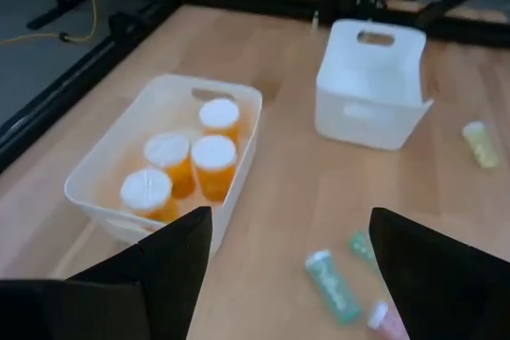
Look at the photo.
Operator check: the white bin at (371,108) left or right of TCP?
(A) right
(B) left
A
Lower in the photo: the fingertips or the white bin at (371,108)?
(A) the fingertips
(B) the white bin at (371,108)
A
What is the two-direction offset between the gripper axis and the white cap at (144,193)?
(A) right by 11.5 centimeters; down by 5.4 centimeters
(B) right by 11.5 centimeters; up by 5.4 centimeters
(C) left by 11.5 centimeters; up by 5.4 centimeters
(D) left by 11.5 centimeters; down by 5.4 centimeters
D
